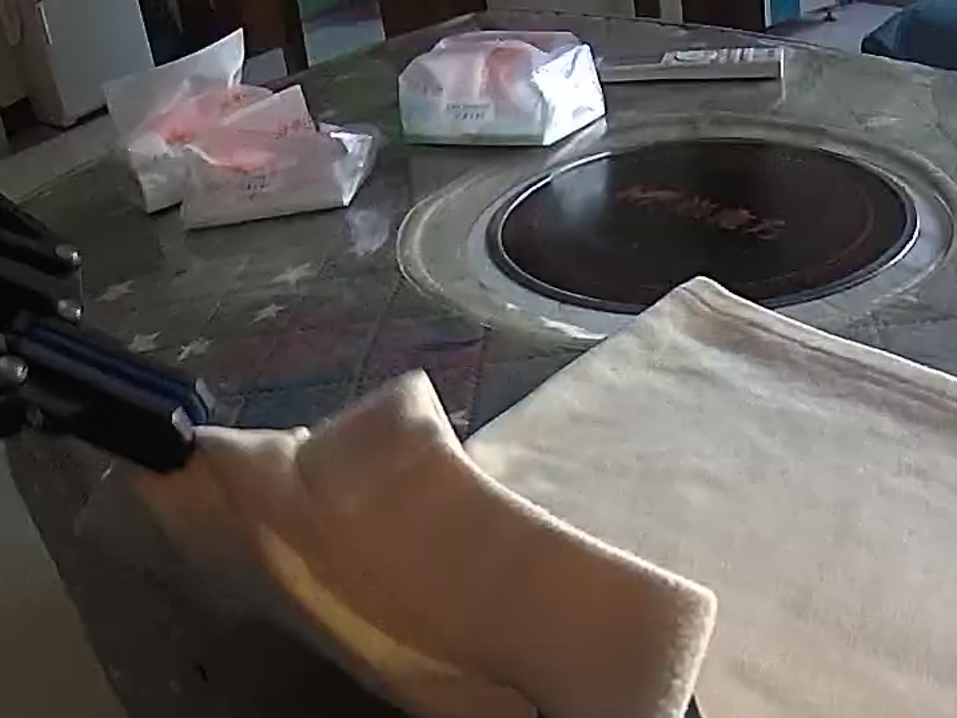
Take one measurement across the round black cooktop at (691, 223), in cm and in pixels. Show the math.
Physical span: about 23.8 cm
Endpoints: (488, 233), (915, 214)
Apparent span = sqrt((915 - 488)^2 + (233 - 214)^2) = 427 px
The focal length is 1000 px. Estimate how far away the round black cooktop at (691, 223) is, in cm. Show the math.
Distance = focal length * physical span / apparent span = 1000 * 23.8 / 427 = 55.7 cm
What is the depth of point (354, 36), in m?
3.644
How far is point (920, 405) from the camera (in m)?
0.367
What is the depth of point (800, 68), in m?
0.744
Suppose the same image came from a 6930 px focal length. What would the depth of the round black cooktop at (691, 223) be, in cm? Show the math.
Distance = focal length * physical span / apparent span = 6930 * 23.8 / 427 = 386.3 cm
